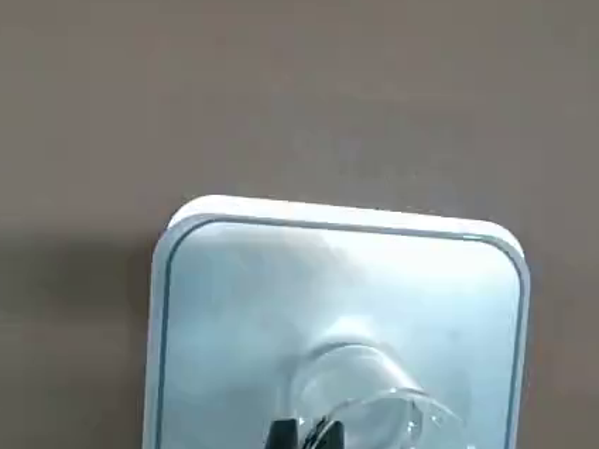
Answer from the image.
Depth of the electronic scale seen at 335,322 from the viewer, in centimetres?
approx. 20.1 cm
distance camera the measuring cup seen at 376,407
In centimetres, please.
approx. 19.8 cm
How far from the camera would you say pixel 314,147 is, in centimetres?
approx. 23.4 cm
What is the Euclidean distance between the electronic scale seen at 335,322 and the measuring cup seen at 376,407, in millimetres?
approx. 35 mm
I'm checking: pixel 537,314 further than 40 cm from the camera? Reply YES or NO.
NO
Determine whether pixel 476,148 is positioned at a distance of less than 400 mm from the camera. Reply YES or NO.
YES
